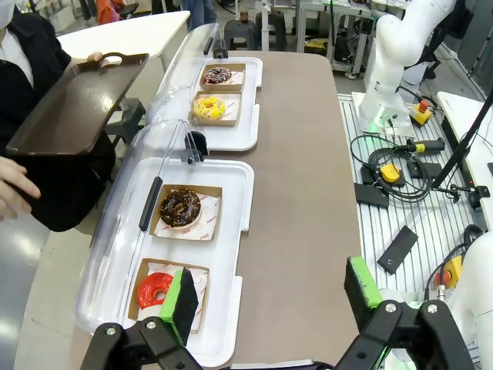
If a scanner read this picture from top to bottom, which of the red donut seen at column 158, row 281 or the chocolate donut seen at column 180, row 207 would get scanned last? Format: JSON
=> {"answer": "the red donut"}
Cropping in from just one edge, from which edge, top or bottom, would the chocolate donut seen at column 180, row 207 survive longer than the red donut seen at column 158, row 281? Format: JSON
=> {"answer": "bottom"}
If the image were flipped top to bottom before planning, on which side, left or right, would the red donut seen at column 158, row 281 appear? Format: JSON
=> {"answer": "left"}
